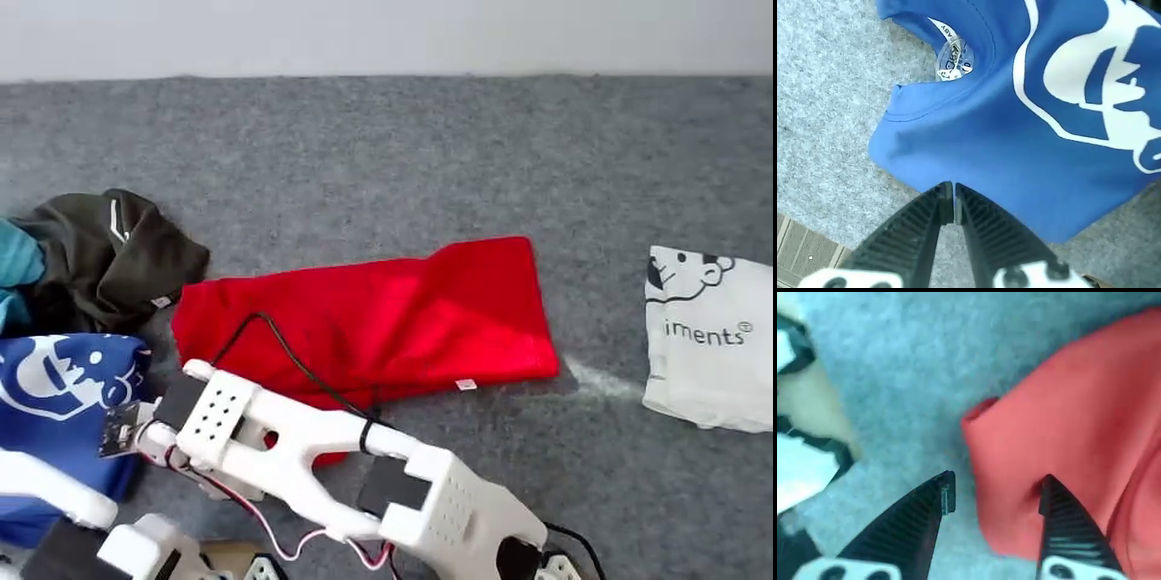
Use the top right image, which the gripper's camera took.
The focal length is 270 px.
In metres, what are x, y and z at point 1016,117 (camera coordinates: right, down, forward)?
(0.027, -0.015, 0.151)

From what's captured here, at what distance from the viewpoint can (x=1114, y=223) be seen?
212 millimetres

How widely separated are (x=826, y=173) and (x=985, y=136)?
0.15 m

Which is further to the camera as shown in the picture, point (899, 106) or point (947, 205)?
point (899, 106)

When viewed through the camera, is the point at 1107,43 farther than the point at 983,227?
Yes

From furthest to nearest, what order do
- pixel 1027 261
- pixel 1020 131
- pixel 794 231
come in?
pixel 794 231 → pixel 1020 131 → pixel 1027 261

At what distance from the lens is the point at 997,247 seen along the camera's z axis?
0.09 metres

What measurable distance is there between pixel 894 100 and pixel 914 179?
0.177ft

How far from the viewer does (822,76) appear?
0.677 ft

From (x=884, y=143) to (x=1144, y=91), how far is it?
0.495 feet

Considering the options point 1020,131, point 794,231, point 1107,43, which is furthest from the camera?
point 794,231

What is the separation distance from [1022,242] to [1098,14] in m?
0.10

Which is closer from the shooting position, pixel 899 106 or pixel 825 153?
pixel 899 106

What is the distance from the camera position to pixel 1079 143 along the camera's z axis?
0.15m

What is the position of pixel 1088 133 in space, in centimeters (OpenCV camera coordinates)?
(6.6, -0.6, 14.9)

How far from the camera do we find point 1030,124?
0.507ft

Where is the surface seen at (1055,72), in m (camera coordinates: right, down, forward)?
(0.043, -0.035, 0.131)

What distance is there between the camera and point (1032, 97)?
14.1cm

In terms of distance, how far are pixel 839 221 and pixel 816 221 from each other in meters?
0.02

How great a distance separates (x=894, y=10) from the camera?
170 millimetres

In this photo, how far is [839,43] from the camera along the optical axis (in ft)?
0.65

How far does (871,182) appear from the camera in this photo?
0.23 metres

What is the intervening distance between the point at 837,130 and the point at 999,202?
0.14m
